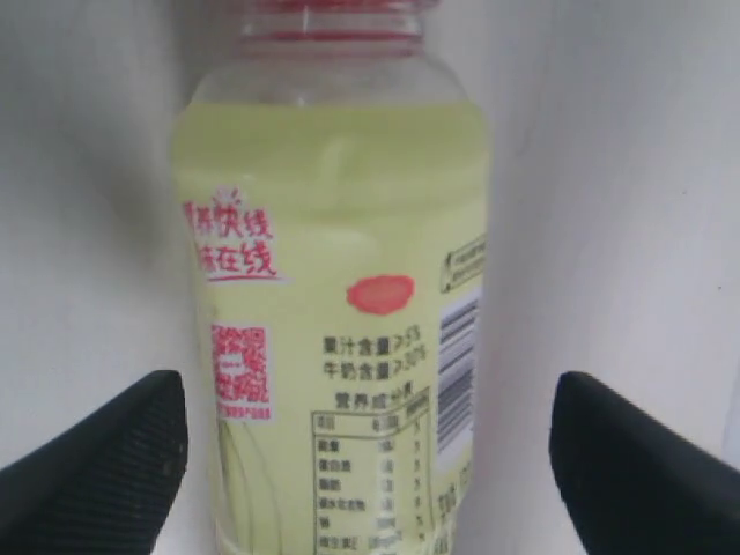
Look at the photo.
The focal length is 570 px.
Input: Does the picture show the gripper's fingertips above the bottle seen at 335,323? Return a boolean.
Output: false
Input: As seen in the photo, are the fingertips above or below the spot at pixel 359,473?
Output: above
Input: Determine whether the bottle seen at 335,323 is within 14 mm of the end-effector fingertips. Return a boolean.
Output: false
